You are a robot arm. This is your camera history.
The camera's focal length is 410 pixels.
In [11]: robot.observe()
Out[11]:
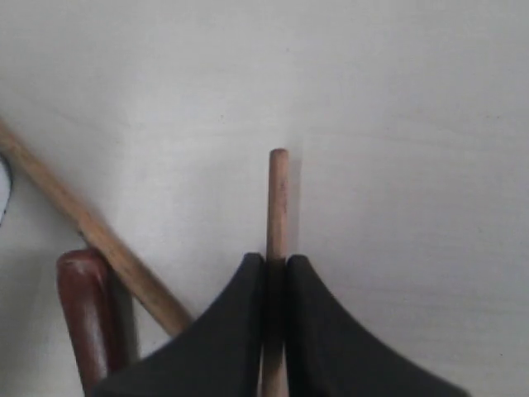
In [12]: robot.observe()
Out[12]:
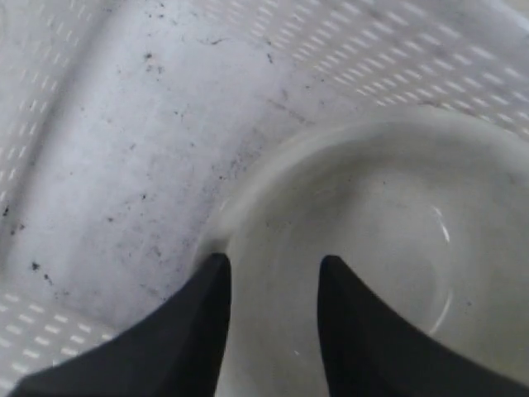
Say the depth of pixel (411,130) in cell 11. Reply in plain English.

Its depth is about 12.6 cm.

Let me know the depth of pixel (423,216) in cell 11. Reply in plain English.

Somewhere near 12.4 cm.

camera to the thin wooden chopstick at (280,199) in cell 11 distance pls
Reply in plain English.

The depth is 12.0 cm.

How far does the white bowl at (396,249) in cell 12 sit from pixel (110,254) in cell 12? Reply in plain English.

They're about 11.3 cm apart.

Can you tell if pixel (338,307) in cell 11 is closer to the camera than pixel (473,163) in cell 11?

yep

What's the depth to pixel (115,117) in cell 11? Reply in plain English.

13.0 cm from the camera.

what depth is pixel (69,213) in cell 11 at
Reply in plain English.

Close to 12.6 cm.

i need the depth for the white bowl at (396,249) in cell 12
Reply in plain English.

16.3 cm or so.

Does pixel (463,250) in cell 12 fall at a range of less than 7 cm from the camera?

nope

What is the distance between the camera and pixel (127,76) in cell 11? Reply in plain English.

Approximately 13.1 cm.

